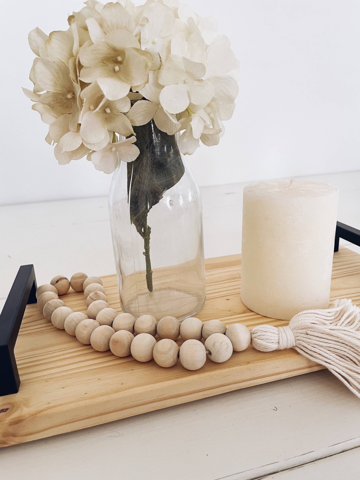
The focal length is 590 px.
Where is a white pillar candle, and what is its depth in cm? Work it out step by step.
Position in the image: (288, 246)
Opposite edges: (280, 318), (294, 180)
Span in the image = sqrt((294 - 280)**2 + (318 - 180)**2) = 139 px
Real span ~ 10.7 cm
Distance = focal length * real span / span in the image = 590 * 10.7 / 139 = 45.4 cm
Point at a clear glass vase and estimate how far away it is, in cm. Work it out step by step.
Position in the image: (158, 230)
Opposite edges: (149, 122), (163, 316)
Span in the image = sqrt((163 - 149)**2 + (316 - 122)**2) = 195 px
Real span ~ 15.3 cm
Distance = focal length * real span / span in the image = 590 * 15.3 / 195 = 46.3 cm
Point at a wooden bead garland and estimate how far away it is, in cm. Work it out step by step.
Position in the image: (144, 328)
Opposite edges: (37, 301), (245, 348)
Span in the image = sqrt((245 - 37)**2 + (348 - 301)**2) = 213 px
Real span ~ 15.6 cm
Distance = focal length * real span / span in the image = 590 * 15.6 / 213 = 43.2 cm
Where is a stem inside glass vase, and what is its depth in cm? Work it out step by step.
Position in the image: (151, 180)
Opposite edges: (147, 288), (153, 121)
Span in the image = sqrt((153 - 147)**2 + (288 - 121)**2) = 167 px
Real span ~ 12.5 cm
Distance = focal length * real span / span in the image = 590 * 12.5 / 167 = 44.2 cm
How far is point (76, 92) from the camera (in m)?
0.383
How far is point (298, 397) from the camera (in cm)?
40.8
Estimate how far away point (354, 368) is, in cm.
40.5
